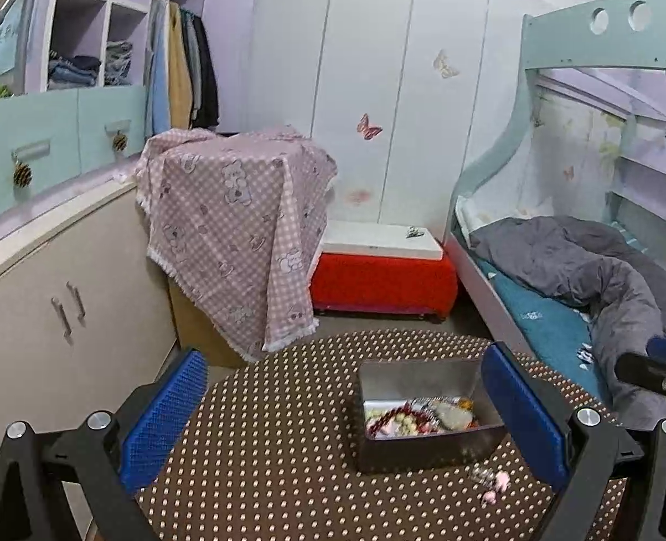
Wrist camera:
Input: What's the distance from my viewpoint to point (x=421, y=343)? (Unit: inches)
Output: 18.2 inches.
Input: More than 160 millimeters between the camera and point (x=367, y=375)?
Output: Yes.
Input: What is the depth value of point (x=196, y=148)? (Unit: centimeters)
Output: 100.3 centimeters.
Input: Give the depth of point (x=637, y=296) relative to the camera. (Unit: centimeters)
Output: 73.7 centimeters.
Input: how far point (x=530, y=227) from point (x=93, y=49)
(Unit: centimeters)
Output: 187.6 centimeters.
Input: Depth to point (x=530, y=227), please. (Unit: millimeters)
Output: 1440 millimeters.
